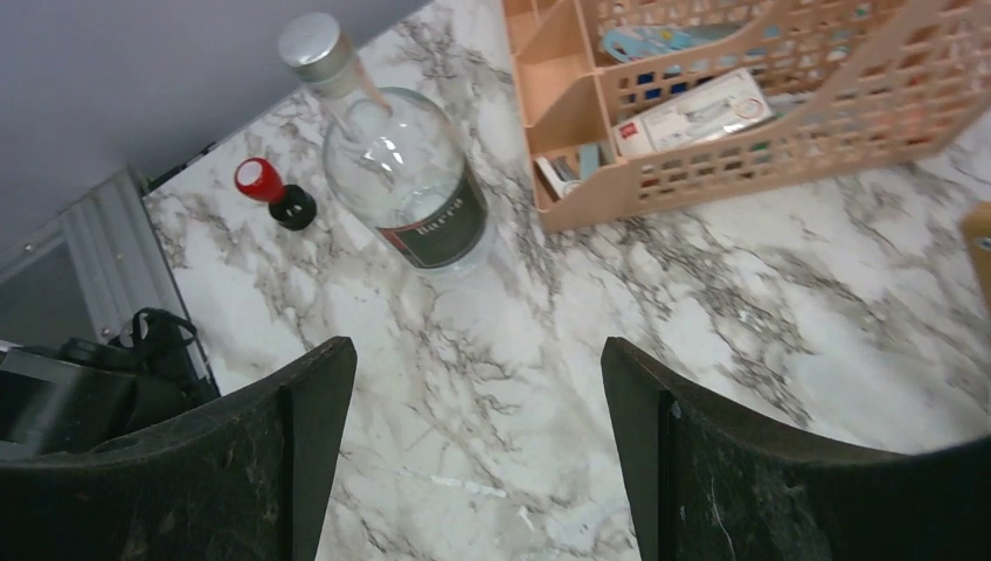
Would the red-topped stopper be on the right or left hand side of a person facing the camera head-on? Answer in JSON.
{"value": "right"}
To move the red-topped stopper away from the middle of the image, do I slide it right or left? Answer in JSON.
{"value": "left"}
